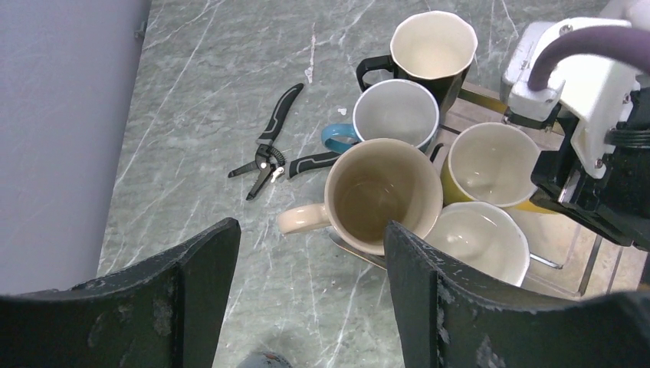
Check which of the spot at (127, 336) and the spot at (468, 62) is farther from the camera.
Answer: The more distant is the spot at (468, 62).
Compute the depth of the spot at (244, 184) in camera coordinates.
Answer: 43.5cm or so.
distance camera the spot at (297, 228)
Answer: Roughly 27.9cm.
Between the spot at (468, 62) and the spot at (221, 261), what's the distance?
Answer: That's roughly 29.6cm.
